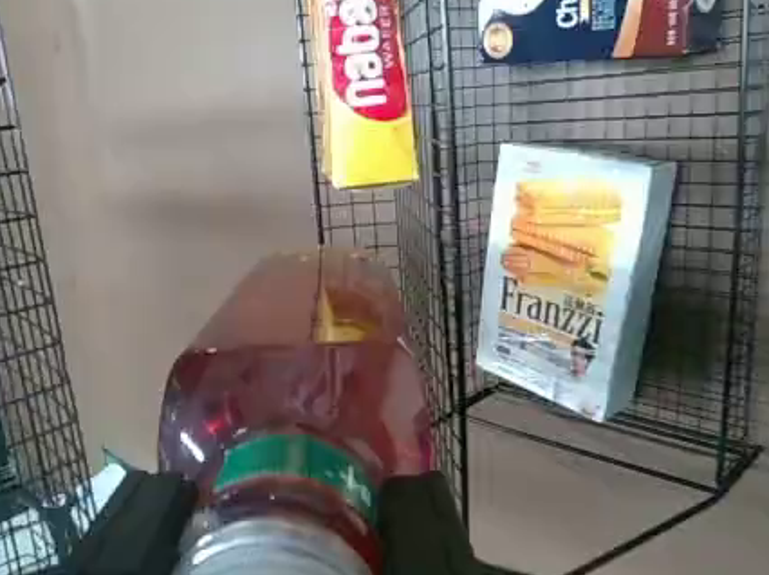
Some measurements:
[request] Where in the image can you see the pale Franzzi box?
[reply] column 578, row 278
